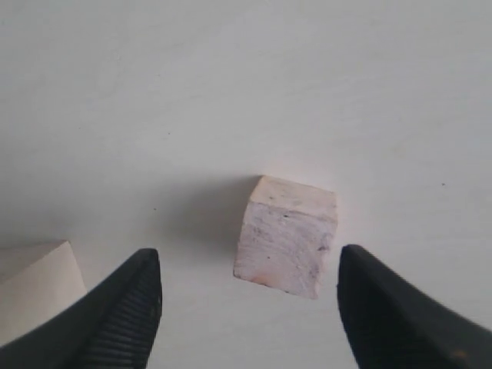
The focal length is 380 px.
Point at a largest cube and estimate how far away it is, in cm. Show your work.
Pixel: (289, 223)
Opposite edges: (243, 224), (329, 248)
Apparent size = sqrt((329 - 243)^2 + (248 - 224)^2) = 89 px
Physical size: about 3.8 cm
Depth = focal length * physical size / apparent size = 380 * 3.8 / 89 = 16.2 cm
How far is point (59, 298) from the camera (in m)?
0.228
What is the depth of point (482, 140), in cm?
17.6
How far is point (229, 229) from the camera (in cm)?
21.5
